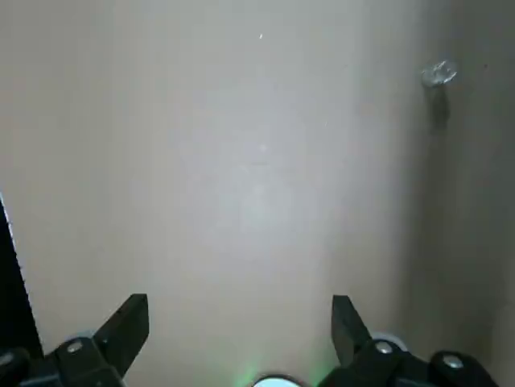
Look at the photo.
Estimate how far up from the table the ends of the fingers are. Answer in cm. roughly 41.1 centimetres
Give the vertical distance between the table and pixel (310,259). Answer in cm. roughly 0.0 centimetres
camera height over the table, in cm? roughly 54.1 centimetres
